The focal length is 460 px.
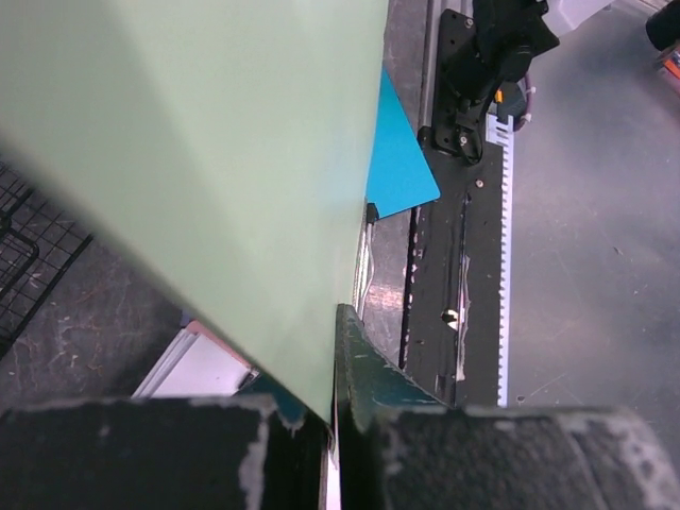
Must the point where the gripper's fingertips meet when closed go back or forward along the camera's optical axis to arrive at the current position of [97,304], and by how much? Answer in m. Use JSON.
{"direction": "forward", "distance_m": 0.228}

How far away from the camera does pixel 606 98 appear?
669 millimetres

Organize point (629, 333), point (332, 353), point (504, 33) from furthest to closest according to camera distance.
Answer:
point (629, 333) > point (504, 33) > point (332, 353)

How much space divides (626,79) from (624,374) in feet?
1.465

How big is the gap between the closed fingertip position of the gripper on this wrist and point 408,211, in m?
0.371

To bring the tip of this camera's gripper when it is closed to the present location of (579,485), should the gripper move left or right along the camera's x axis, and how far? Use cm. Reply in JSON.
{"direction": "right", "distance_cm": 1.8}

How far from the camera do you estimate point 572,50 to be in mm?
666

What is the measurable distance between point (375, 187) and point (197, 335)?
23.0 centimetres

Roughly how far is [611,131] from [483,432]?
755 millimetres

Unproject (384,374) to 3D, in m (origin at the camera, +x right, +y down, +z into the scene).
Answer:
(0.009, 0.023, 0.089)

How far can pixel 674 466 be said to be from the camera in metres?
0.556

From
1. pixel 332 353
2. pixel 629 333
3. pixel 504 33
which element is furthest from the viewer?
pixel 629 333

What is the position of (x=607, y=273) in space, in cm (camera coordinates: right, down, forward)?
(34.5, 2.4, 58.9)

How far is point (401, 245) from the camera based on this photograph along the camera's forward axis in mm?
493

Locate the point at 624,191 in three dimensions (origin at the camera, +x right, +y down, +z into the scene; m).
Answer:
(0.397, -0.088, 0.637)

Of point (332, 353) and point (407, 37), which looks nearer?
point (332, 353)

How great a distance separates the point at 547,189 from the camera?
0.586 m

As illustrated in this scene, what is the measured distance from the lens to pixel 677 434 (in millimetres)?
571

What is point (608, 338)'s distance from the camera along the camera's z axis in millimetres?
565

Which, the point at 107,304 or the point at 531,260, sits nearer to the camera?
the point at 107,304

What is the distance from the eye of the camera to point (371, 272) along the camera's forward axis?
47.2 centimetres

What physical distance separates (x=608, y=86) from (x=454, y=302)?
0.445 meters

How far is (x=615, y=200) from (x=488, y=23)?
32.9 cm

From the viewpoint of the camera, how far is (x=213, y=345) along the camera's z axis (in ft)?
1.214

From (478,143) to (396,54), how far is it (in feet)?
0.476

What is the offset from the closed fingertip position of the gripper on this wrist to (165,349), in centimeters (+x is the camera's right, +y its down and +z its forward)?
(-14.6, 6.0, 23.8)
